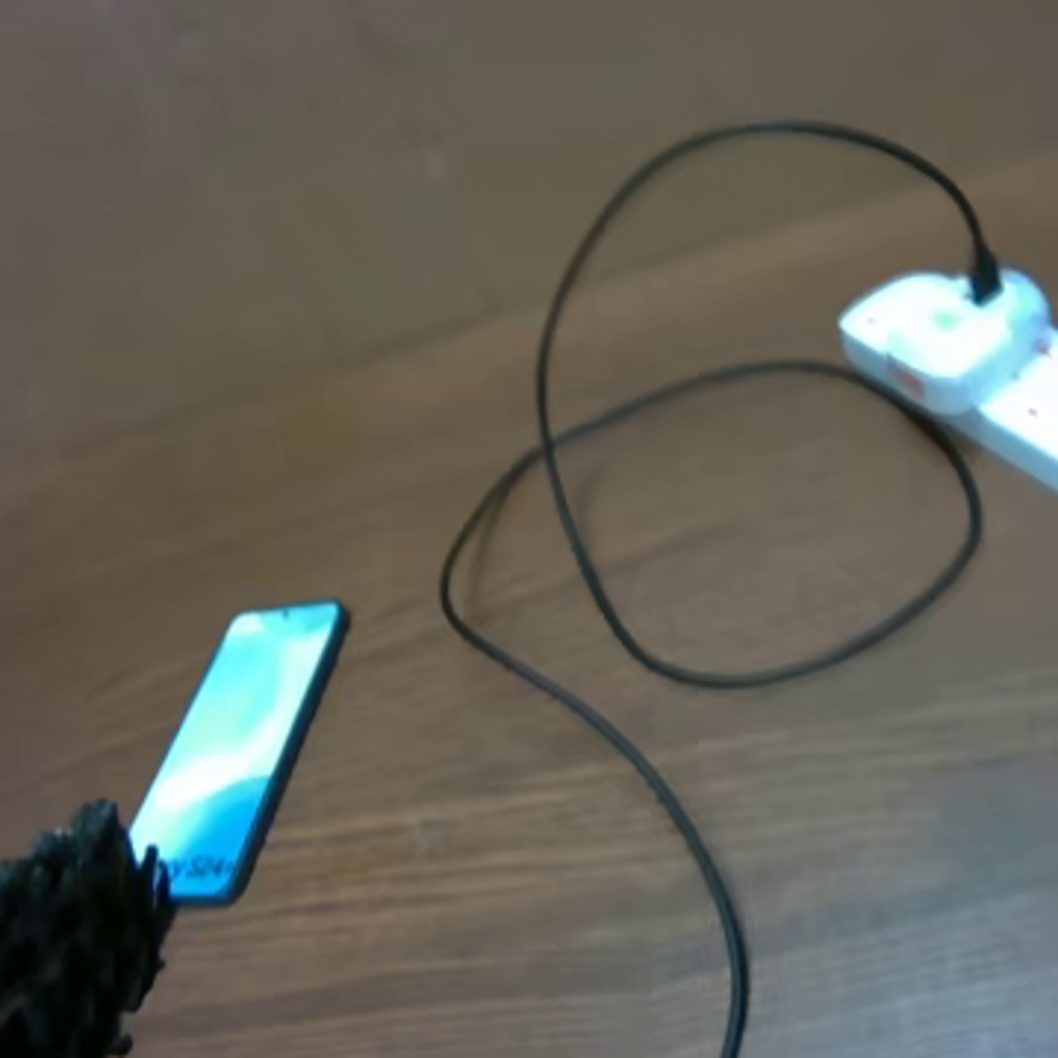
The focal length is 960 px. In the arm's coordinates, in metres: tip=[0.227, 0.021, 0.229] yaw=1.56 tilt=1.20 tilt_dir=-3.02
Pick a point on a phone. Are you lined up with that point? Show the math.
Phone: at (210, 806)
Where the gripper would land if lowered straight down: below the picture
Offset right in the picture ~ -0.286 m
Offset up in the picture ~ 0.163 m
Picture right, in the arm's axes = (cos(yaw), sin(yaw)) = (cos(1.56), sin(1.56)) = (0.011, 1.000)
Picture up, in the arm's axes = (-sin(yaw), cos(yaw)) = (-1.000, 0.011)
Move = offset right * picture right + offset up * picture up = -0.286 * (0.011, 1.000) + 0.163 * (-1.000, 0.011) = (-0.166, -0.284) m
Target = tip + move = (0.227, 0.021) + (-0.166, -0.284) = (0.061, -0.263) m
Distance to move = sqrt((-0.166)**2 + (-0.284)**2) = 0.329 m
Lined up (within 0.02 m)? 0.329 >= 0.02, so no
